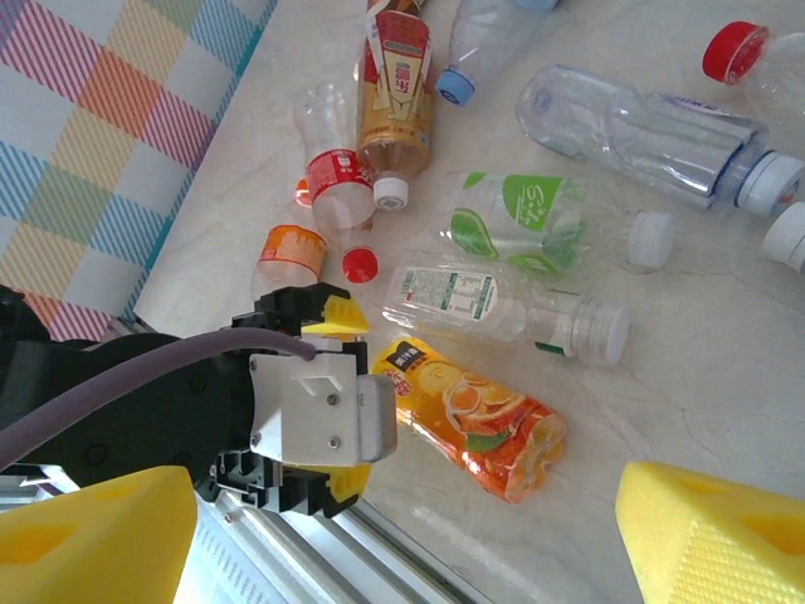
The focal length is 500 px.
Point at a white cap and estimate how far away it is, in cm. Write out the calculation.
Position in the image: (770, 188)
Edge pixels: (761, 214), (781, 155)
Span in pixels = sqrt((781 - 761)^2 + (214 - 155)^2) = 62 px
Physical span ≈ 3.1 cm
Distance = focal length * physical span / span in pixels = 500 * 3.1 / 62 = 25.0 cm
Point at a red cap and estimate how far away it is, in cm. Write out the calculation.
Position in the image: (733, 50)
Edge pixels: (712, 39), (755, 61)
Span in pixels = sqrt((755 - 712)^2 + (61 - 39)^2) = 48 px
Physical span ≈ 2.9 cm
Distance = focal length * physical span / span in pixels = 500 * 2.9 / 48 = 30.2 cm
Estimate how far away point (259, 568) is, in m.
0.44
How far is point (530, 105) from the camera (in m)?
0.36
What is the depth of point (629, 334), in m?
0.32
